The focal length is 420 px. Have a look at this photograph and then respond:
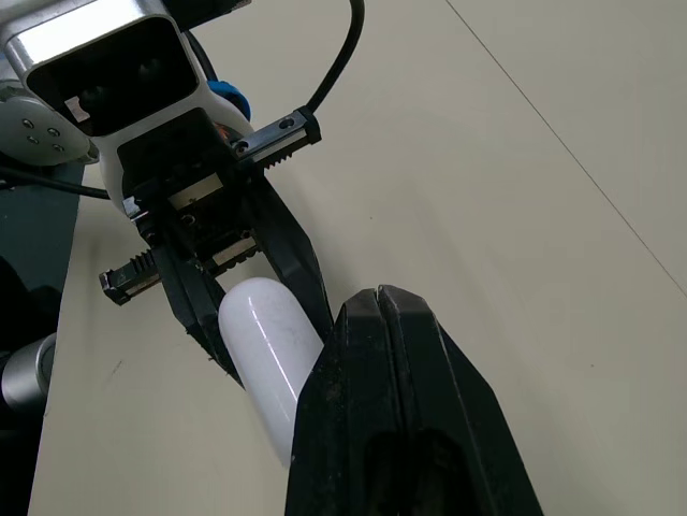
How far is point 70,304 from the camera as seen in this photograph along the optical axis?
0.298 m

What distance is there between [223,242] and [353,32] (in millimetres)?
112

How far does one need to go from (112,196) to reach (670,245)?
0.317m

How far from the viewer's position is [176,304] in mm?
136

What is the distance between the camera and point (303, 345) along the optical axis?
0.315 feet

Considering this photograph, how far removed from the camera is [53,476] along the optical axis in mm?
235

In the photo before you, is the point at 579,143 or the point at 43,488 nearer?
the point at 43,488

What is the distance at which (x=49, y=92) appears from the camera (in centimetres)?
11.0

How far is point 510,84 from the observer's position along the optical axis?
1.188 feet

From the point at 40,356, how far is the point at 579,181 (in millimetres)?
450

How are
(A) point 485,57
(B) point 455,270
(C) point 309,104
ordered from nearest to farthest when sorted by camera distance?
(C) point 309,104, (B) point 455,270, (A) point 485,57

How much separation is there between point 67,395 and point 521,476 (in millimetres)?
290

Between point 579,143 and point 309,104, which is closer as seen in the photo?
point 309,104

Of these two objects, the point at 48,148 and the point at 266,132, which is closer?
the point at 266,132

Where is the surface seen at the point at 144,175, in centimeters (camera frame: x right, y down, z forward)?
(-7.1, -2.9, 14.7)

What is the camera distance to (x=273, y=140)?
0.502 feet

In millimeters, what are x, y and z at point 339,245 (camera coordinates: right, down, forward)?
(-4, -10, 294)

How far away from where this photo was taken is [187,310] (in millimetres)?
134

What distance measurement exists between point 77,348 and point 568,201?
0.349m

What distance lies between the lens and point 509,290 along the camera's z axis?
0.856 ft

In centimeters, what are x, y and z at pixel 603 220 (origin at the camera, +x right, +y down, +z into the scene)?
(17.4, -2.6, 28.1)

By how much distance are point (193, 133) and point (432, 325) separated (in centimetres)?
11.6

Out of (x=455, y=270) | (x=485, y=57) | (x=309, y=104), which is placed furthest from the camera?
(x=485, y=57)
